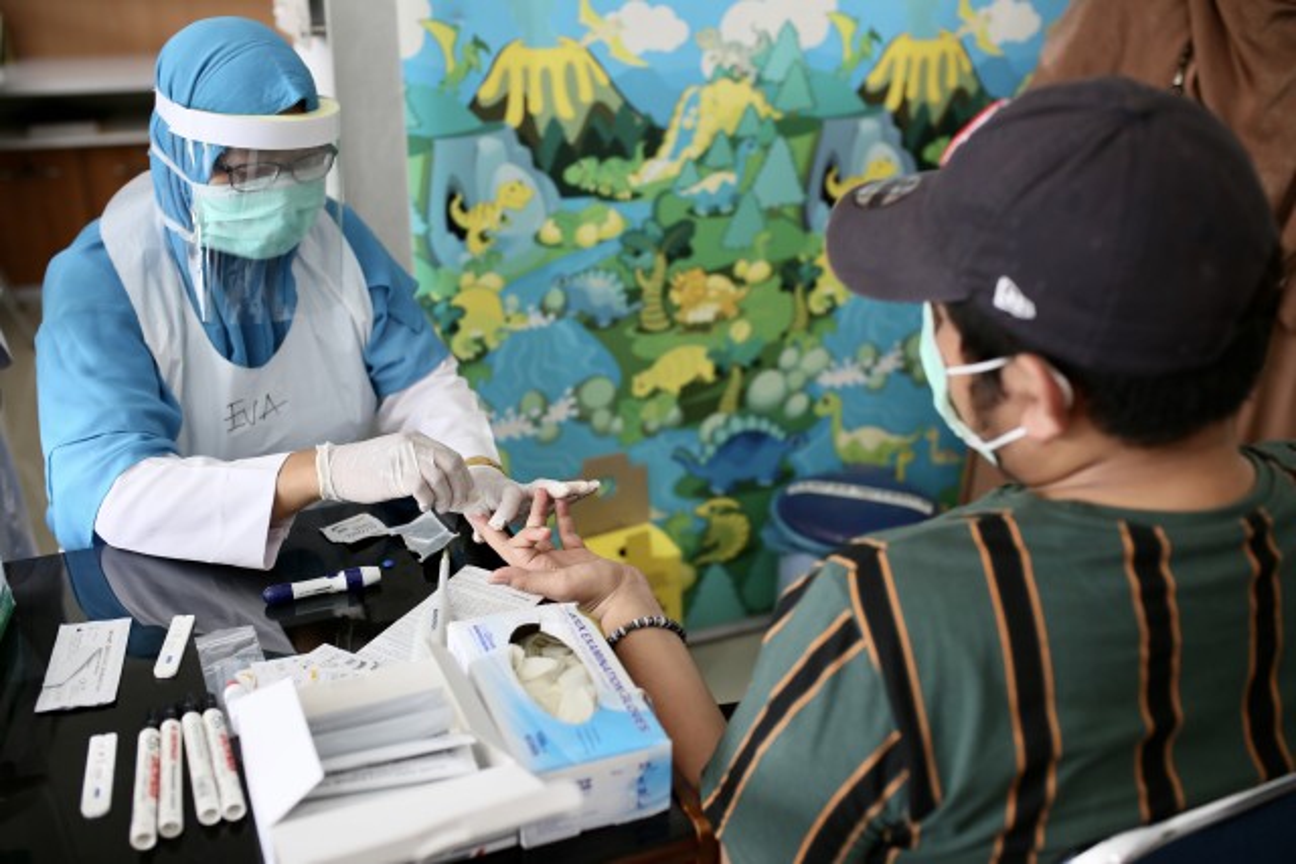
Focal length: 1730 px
the face shield width (real) ... 0.8 feet.
less depth (the blue head cover vs the black cap) ... The black cap.
the black cap end-to-end length ... 1.0 feet.
the blue head cover span ... 1.1 feet.
